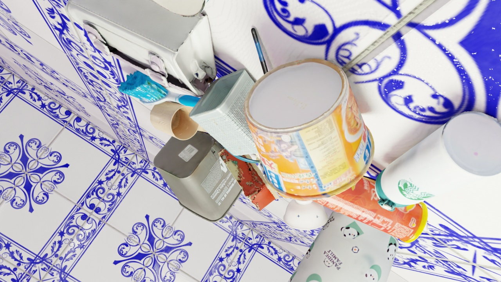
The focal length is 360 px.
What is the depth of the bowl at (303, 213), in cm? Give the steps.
Edge pixels: (283, 216), (328, 216)
True size parallel to the image plane ≈ 11.9 cm
Size in the image = 328 - 283 = 45 px
Depth = focal length × true size / size in the image = 360 × 11.9 / 45 = 95.2 cm
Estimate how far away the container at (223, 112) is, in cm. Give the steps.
Edge pixels: (240, 69), (240, 155)
True size parallel to the image plane ≈ 14.0 cm
Size in the image = 155 - 69 = 86 px
Depth = focal length × true size / size in the image = 360 × 14.0 / 86 = 58.6 cm
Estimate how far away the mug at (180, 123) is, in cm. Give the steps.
Edge pixels: (150, 115), (205, 131)
True size parallel to the image plane ≈ 14.5 cm
Size in the image = √((205 - 150)² + (131 - 115)²) = 57 px
Depth = focal length × true size / size in the image = 360 × 14.5 / 57 = 91.6 cm
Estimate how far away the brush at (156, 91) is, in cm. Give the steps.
Edge pixels: (126, 76), (195, 105)
True size parallel to the image plane ≈ 16.7 cm
Size in the image = √((195 - 126)² + (105 - 76)²) = 75 px
Depth = focal length × true size / size in the image = 360 × 16.7 / 75 = 80.2 cm
